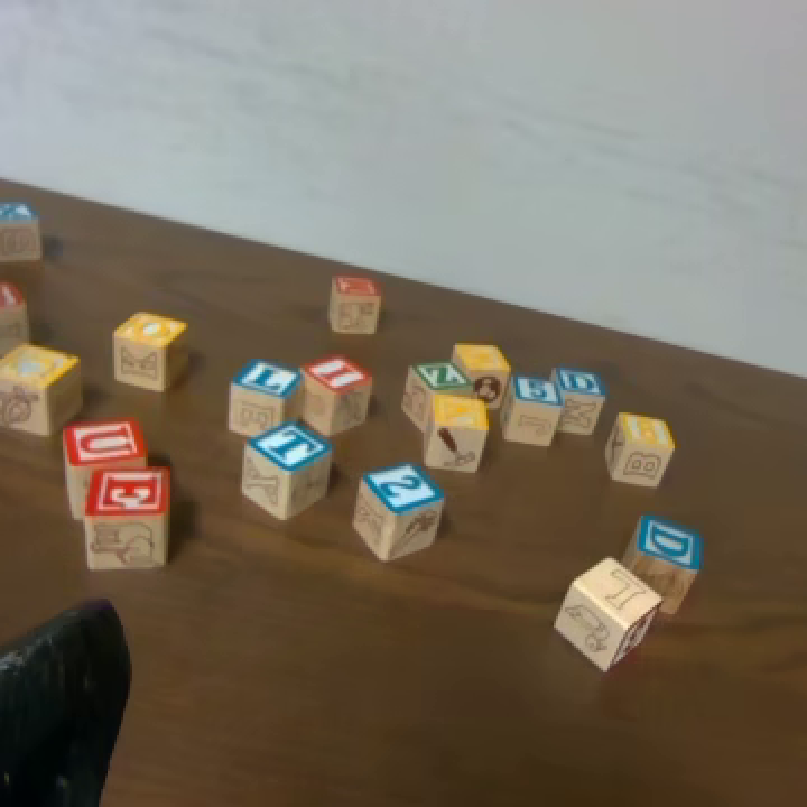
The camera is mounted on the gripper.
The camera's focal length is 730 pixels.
### The cube near <400, 496> to the block near <610, 606>, how far?
Between the cube near <400, 496> and the block near <610, 606>, the distance is 105 millimetres.

### I'd like to know the width of the block near <610, 606>.
Edge to edge, the block near <610, 606> spans 39 millimetres.

### Is the cube near <400, 496>'s width bigger than 30 millimetres?
Yep

### Along the viewing direction, how far away is the cube near <400, 496>?
From the look of it, the cube near <400, 496> is 333 millimetres from the camera.

